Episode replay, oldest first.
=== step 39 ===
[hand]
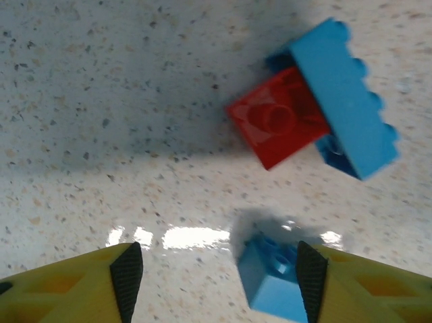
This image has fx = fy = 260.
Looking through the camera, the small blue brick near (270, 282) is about 11.6 cm away.
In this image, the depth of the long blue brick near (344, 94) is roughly 9.9 cm.
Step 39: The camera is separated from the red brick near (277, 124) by 11.0 cm.
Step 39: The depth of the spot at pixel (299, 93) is 10.9 cm.
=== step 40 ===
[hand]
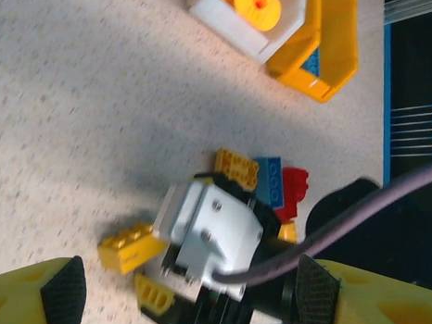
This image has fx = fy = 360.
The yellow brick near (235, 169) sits 40.1 cm from the camera.
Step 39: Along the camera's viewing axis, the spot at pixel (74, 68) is 11.6 cm out.
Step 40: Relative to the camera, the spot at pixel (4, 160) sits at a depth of 24.2 cm.
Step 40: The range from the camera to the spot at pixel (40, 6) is 26.3 cm.
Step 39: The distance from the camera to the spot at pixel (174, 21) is 11.6 cm.
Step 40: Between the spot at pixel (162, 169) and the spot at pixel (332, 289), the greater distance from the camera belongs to the spot at pixel (162, 169).
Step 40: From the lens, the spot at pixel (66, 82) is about 27.8 cm away.
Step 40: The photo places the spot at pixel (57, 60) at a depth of 27.3 cm.
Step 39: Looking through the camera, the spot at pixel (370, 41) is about 12.7 cm away.
